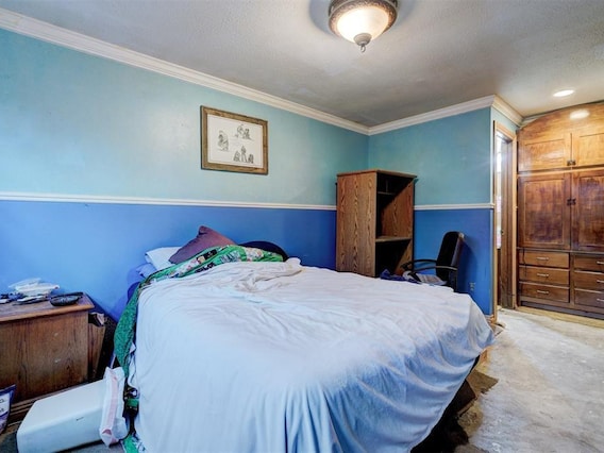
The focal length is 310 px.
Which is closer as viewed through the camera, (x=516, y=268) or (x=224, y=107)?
(x=224, y=107)

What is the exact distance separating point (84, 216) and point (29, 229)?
0.31 meters

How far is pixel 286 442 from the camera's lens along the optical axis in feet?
2.53

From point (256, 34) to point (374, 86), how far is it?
4.32 ft

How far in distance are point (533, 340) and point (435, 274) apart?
1076mm

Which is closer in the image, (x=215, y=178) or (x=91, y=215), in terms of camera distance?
(x=91, y=215)

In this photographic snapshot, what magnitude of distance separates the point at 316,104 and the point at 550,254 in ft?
11.0

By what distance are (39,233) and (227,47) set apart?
6.00ft

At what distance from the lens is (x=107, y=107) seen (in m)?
2.30

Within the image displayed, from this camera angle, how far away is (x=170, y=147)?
2.60 metres

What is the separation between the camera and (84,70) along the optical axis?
2.21m

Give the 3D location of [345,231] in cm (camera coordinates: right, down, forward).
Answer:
(52, 6, 367)

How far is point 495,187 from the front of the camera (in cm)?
346

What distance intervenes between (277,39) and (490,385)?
288 cm

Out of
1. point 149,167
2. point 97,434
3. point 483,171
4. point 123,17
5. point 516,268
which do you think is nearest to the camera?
point 97,434

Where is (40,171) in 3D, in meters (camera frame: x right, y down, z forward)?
(-1.73, -0.36, 2.07)

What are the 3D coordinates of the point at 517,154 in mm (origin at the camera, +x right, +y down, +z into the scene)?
(2773, -924, 3914)

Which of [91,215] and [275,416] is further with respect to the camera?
[91,215]

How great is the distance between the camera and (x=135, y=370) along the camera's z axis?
1713 mm

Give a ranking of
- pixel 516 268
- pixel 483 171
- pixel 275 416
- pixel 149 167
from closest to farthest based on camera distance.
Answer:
pixel 275 416 < pixel 149 167 < pixel 483 171 < pixel 516 268

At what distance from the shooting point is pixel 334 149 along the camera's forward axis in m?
3.89

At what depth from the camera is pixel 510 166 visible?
3875 mm

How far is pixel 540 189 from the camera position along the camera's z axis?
12.3ft
